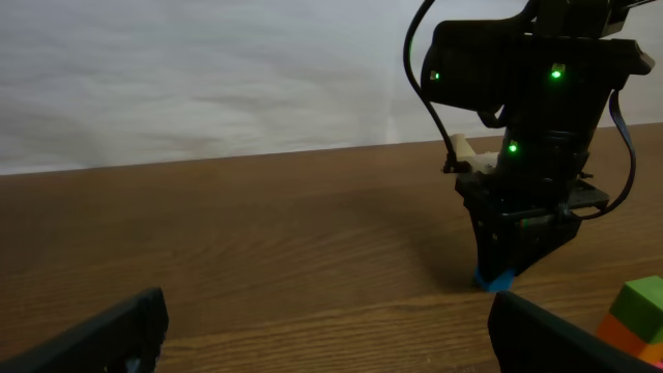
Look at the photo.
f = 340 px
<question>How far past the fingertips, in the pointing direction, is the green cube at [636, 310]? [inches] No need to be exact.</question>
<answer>4 in.</answer>
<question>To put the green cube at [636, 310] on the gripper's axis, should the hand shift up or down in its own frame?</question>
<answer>Down.</answer>
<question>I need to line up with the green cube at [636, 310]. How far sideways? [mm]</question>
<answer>Right 203 mm.</answer>
